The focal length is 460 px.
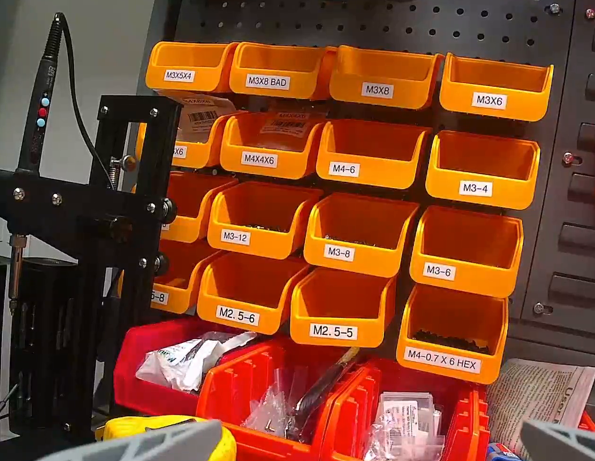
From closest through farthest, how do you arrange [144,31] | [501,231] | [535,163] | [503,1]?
[535,163] → [501,231] → [503,1] → [144,31]

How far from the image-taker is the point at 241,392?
0.37m

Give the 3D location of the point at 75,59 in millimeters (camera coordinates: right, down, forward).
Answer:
(-380, -293, 815)

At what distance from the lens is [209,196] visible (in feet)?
1.58

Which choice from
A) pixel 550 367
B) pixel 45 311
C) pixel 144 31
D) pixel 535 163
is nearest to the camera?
pixel 550 367

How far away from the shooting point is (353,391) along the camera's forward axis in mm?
343

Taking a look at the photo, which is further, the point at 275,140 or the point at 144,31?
the point at 144,31

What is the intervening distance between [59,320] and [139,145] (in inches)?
8.07

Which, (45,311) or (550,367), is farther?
(45,311)

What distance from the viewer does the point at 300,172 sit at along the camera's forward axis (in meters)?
0.44

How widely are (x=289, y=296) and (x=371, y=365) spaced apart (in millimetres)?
103

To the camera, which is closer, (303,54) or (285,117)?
(303,54)

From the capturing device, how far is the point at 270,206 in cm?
49.7

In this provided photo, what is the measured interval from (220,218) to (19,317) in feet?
0.81

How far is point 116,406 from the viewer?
0.47 metres

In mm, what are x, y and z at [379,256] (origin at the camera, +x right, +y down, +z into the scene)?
(71, 21, 404)

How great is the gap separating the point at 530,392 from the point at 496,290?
91 mm

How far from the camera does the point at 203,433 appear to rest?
0.10 m

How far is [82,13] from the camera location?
0.82 m

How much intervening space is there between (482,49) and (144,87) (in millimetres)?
429

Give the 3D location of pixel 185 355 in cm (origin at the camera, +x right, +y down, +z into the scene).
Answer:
(-10.2, 11.0, 41.3)

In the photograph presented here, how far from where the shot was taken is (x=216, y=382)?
0.35 m

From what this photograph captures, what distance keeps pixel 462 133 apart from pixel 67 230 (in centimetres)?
36.6
